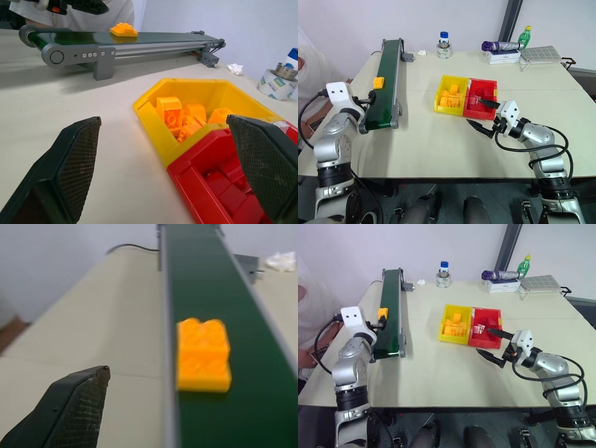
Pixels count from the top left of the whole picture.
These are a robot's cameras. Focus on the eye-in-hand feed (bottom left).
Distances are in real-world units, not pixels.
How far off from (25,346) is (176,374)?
0.732 ft

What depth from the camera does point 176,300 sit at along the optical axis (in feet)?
0.85

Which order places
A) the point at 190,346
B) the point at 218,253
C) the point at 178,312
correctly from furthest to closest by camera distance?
1. the point at 218,253
2. the point at 178,312
3. the point at 190,346

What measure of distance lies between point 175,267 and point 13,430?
287 mm

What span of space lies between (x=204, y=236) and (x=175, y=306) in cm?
24.2

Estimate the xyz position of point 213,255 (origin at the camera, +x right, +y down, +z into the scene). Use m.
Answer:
(0.083, -0.103, 0.365)

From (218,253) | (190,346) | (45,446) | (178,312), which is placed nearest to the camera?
(45,446)

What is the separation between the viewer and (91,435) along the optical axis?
83 millimetres

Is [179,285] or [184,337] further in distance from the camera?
[179,285]

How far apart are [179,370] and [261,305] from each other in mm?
130

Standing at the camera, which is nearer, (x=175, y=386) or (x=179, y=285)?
(x=175, y=386)

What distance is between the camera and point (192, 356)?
0.16 metres

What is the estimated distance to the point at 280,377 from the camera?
16.7 centimetres

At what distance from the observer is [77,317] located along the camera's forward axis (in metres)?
0.39

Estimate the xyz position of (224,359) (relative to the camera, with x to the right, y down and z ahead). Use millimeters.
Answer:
(43, 13, 160)

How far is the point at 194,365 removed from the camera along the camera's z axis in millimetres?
163

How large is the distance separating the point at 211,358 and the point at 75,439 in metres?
0.10

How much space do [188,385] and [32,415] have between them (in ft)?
0.34

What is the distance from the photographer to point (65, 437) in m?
0.07

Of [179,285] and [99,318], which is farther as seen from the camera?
[99,318]

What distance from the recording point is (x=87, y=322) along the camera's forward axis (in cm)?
37.6

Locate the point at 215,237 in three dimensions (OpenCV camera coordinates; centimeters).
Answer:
(10.3, -15.1, 44.0)

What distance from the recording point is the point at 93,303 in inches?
16.45
